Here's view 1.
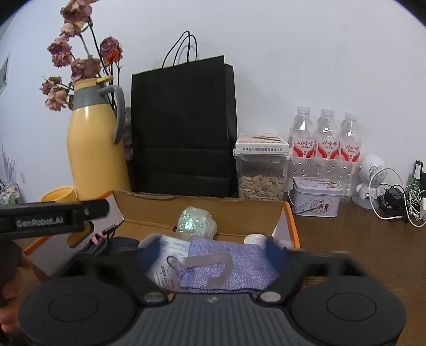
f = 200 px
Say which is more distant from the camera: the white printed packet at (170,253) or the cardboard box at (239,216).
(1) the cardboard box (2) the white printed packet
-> 1
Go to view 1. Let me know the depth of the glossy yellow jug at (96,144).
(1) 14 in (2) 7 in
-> 1
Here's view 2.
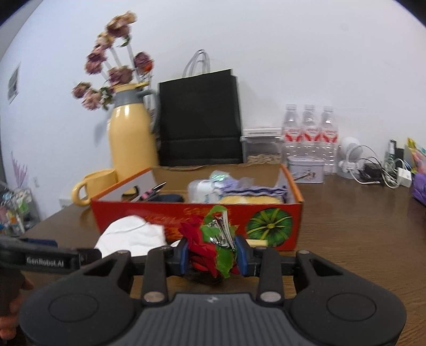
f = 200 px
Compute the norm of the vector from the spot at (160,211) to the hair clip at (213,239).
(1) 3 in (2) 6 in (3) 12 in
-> 2
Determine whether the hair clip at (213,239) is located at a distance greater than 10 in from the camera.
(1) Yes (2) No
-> 2
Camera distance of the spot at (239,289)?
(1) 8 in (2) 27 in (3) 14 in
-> 1
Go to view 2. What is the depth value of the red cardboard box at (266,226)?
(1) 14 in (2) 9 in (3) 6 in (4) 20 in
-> 2
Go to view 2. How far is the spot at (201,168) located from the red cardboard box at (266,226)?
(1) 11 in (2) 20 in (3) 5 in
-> 1
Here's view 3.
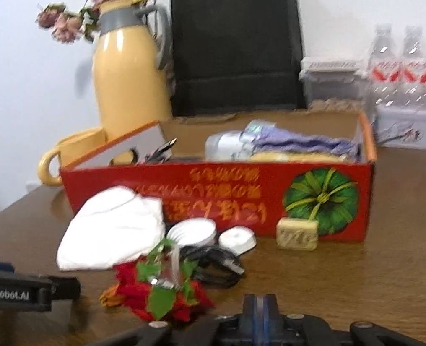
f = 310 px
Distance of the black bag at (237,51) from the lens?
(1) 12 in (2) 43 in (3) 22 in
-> 3
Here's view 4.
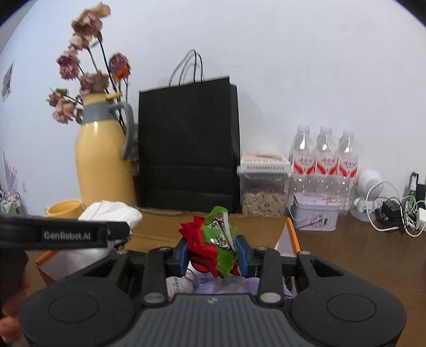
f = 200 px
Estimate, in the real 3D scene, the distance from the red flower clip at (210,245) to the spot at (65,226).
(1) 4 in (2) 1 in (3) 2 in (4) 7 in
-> 1
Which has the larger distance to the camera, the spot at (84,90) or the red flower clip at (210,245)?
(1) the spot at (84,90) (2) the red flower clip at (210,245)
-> 1
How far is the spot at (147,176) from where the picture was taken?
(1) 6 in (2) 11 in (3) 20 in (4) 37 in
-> 3
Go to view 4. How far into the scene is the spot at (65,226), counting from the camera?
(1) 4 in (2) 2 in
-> 1
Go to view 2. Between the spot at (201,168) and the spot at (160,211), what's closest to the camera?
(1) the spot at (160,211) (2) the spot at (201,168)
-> 1
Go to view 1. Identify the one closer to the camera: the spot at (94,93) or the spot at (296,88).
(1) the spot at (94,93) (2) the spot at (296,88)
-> 1
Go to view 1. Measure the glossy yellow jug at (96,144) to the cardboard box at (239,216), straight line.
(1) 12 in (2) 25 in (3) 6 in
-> 1
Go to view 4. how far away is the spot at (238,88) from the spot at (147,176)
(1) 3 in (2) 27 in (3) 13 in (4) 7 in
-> 3
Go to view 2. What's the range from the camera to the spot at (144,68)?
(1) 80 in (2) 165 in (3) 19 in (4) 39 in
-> 3
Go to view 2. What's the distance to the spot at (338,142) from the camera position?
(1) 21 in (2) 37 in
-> 1
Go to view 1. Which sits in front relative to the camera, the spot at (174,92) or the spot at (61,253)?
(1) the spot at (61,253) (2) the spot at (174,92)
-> 1
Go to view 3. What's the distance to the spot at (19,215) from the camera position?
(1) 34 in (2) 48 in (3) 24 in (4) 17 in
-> 4
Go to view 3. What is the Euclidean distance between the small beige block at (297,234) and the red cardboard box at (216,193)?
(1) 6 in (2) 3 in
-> 2
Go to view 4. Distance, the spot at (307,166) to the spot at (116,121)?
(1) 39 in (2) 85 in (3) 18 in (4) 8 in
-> 3
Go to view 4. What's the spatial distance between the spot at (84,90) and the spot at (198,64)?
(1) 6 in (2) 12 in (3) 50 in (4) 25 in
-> 2
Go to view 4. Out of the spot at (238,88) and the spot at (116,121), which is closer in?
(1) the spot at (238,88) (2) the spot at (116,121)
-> 2
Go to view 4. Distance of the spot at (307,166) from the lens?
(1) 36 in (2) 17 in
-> 2
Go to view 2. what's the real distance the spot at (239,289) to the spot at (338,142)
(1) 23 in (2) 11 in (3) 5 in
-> 1
